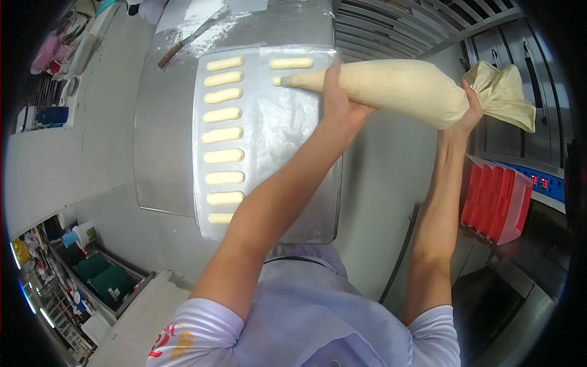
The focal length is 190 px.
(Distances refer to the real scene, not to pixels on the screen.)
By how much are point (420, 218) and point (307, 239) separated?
0.845ft

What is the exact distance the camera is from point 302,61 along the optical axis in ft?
1.105

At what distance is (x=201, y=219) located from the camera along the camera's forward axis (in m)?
0.417

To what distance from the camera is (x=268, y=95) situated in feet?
1.190

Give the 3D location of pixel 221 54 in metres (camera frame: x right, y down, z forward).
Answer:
(-0.165, -0.304, 0.336)

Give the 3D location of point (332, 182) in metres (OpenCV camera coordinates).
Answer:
(0.085, -0.008, 0.395)

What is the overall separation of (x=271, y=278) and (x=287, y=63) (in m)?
0.437

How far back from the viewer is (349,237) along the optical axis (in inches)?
55.07

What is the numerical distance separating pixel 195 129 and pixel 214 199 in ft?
0.547

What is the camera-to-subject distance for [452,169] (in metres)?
0.234

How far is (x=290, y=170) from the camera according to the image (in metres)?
0.270

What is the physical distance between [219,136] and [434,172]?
43.7cm

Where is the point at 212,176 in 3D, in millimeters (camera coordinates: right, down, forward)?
(-177, -21, 391)

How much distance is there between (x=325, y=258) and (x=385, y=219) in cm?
87.9

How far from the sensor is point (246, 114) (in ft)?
1.226

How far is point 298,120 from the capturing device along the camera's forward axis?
375 millimetres

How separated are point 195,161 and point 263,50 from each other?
0.294 m

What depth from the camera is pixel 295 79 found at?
349 mm
